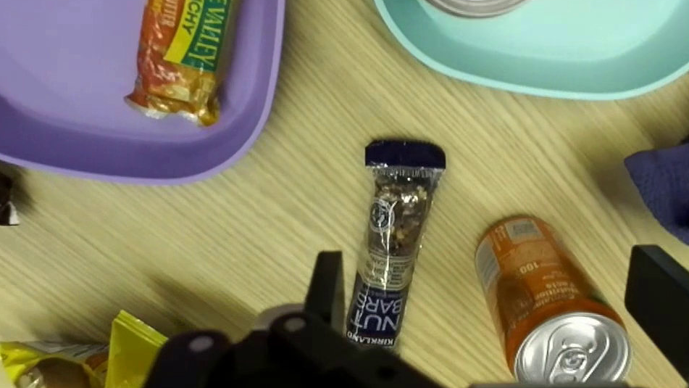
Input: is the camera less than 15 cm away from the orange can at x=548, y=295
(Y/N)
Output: N.
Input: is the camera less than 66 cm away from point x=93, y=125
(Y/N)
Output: Y.
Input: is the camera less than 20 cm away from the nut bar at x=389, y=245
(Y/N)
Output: N.
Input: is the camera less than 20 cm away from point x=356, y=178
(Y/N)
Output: N.
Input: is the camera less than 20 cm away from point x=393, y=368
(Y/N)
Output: Y.
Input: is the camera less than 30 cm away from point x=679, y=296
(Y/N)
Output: Y.
